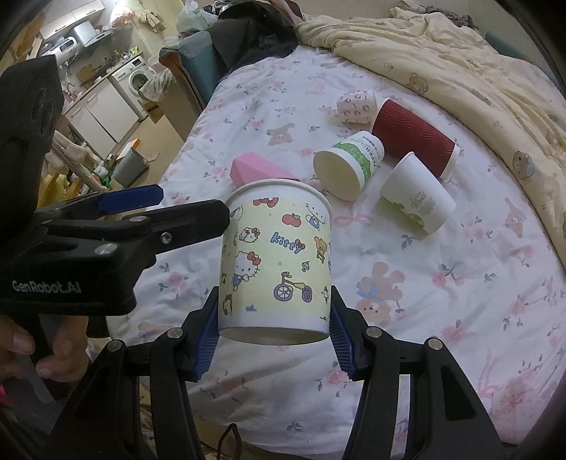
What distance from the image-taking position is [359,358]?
6.4cm

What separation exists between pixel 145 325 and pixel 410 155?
37.9 centimetres

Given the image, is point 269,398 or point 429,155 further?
point 429,155

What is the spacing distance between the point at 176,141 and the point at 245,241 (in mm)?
1646

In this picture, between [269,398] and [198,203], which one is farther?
[269,398]

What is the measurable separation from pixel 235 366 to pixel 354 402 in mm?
121

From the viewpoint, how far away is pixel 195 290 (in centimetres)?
24.9

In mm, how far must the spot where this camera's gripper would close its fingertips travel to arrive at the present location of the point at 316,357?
95

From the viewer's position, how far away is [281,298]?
0.080 metres

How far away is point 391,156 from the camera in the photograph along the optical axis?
10.36 inches

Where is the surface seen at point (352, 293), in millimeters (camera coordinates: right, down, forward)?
(79, 59, 205)

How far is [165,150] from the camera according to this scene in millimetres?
1392

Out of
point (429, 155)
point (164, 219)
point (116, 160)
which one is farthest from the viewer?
point (116, 160)

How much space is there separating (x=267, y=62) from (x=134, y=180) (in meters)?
1.284

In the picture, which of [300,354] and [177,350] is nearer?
[177,350]

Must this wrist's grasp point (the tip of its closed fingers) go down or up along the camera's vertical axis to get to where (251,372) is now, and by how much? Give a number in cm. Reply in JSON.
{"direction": "down", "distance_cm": 9.5}

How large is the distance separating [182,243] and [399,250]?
221mm

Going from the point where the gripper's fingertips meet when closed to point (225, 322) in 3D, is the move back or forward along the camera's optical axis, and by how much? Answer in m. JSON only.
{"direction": "back", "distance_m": 0.043}

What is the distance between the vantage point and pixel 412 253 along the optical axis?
0.683ft

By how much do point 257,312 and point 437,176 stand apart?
0.297 meters

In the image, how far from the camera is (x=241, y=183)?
0.259 meters

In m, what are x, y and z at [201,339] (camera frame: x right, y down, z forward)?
(-0.028, 0.040, 0.074)

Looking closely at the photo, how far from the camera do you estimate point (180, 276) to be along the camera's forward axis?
262 millimetres

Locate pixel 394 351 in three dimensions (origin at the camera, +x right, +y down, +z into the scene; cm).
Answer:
(4.3, 4.2, 6.1)

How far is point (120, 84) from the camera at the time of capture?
156.1 cm

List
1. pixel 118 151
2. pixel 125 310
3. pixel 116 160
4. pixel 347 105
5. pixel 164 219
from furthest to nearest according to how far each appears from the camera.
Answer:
1. pixel 118 151
2. pixel 116 160
3. pixel 347 105
4. pixel 164 219
5. pixel 125 310

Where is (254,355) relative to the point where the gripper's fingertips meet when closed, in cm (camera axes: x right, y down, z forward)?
(-2.1, 8.2, 6.1)
